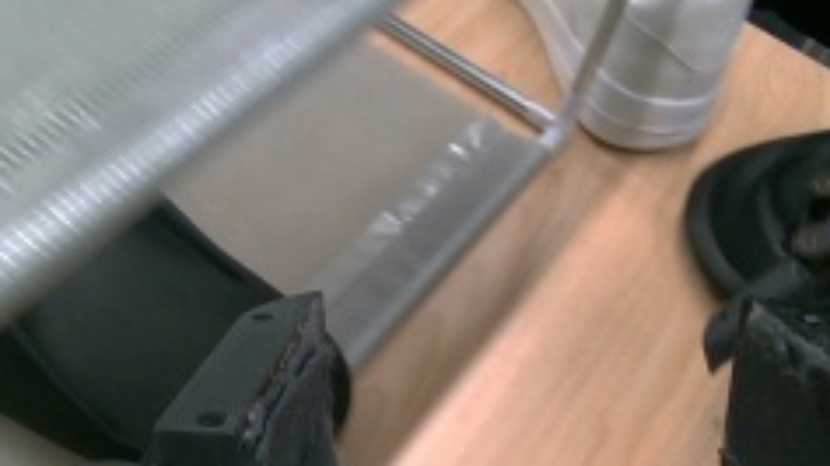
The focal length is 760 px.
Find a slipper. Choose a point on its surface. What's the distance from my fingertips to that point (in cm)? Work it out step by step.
Where the fingertips would meet: pixel (523, 353), depth ≈ 11.2 cm
Slipper: pixel (113, 331), depth ≈ 29.2 cm
Ahead = object depth - fingertip depth = 29.2 - 11.2 = 18.0 cm
Right of the fingertips ≈ -14.1 cm
Down from the fingertips ≈ -0.5 cm
Distance = √(ahead² + right² + down²) = √(18.0² + (-14.1)² + (-0.5)²) = 22.9 cm
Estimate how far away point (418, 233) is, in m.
0.38
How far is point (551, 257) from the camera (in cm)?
38.9
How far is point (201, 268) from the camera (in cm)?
30.8
